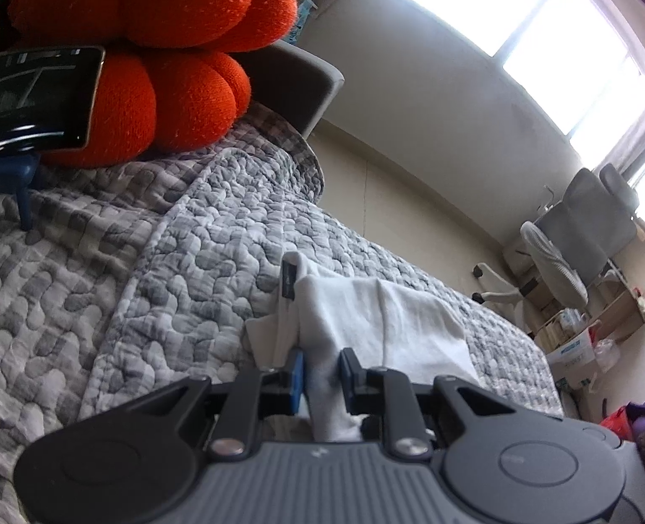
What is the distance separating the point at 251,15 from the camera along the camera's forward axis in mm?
233

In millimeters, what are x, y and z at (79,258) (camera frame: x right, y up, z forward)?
(-166, 6, 168)

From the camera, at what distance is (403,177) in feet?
6.525

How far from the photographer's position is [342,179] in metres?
1.548

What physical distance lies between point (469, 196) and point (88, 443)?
2264 millimetres

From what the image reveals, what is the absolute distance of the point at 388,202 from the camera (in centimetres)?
164.9

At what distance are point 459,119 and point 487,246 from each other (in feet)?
3.123

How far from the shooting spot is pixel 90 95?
0.477ft

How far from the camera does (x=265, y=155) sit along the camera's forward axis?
1.298 feet

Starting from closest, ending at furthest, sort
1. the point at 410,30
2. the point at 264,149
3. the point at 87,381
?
the point at 87,381 < the point at 264,149 < the point at 410,30

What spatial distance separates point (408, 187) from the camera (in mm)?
1997

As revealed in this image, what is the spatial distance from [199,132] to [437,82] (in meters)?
1.831

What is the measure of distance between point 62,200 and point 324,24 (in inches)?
74.42

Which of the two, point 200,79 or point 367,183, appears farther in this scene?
point 367,183

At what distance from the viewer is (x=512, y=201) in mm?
1924

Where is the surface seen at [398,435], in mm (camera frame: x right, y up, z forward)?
(17, -39, 61)

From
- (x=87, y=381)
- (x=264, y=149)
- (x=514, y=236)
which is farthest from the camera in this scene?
(x=514, y=236)

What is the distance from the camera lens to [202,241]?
213 millimetres

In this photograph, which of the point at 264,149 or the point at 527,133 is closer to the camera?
the point at 264,149

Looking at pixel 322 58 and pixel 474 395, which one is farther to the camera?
pixel 322 58

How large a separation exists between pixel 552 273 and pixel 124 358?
149.7 cm

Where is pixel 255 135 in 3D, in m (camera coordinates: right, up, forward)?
(-0.094, 0.180, 0.413)

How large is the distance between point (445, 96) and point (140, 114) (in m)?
1.911
